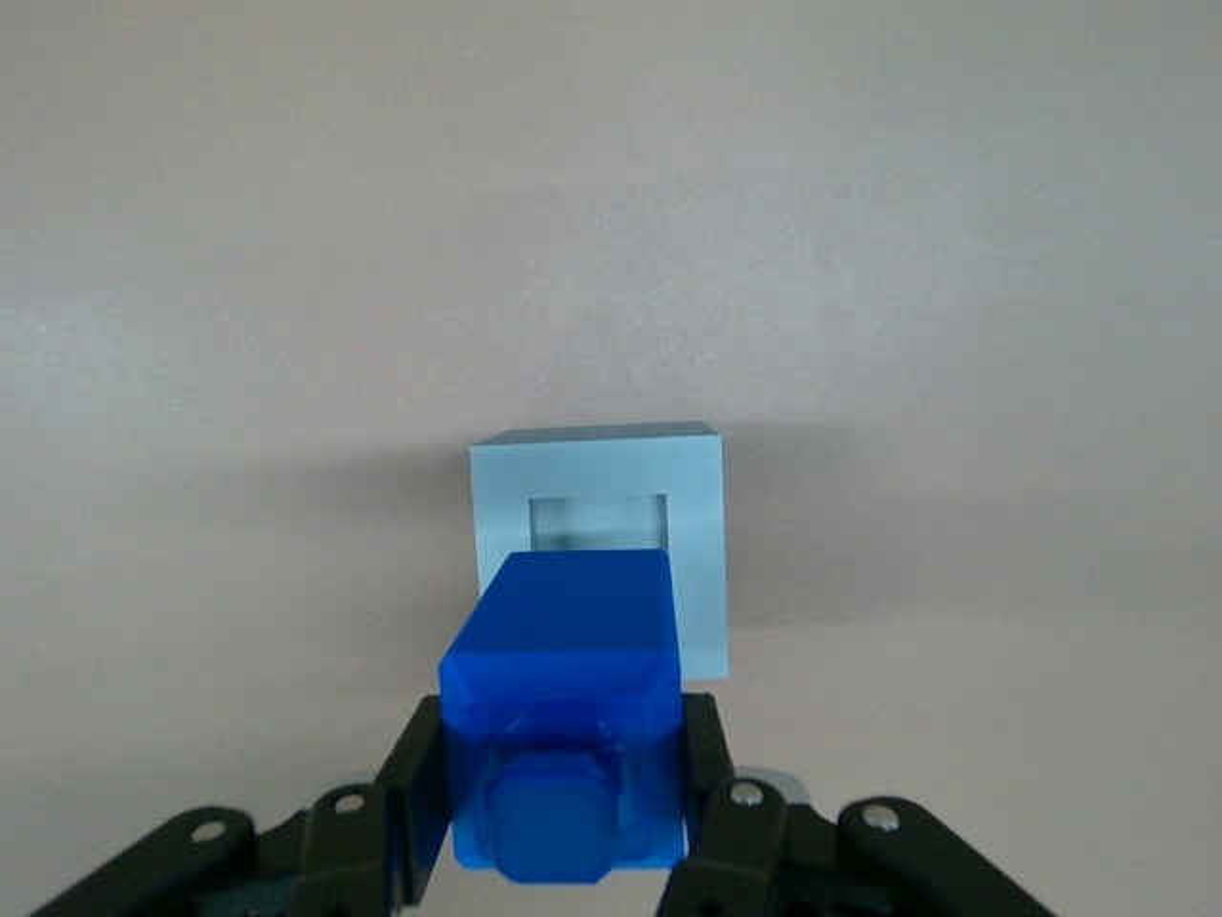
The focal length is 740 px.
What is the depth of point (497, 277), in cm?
33.3
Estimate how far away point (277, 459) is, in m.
0.344
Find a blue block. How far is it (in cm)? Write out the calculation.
Position in the image: (562, 688)
Edges: (444, 718), (681, 714)
Span in the image = sqrt((681 - 444)^2 + (718 - 714)^2) = 237 px
Physical span ≈ 4.5 cm
Distance = focal length * physical span / span in the image = 740 * 4.5 / 237 = 14.1 cm
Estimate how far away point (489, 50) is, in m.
0.321
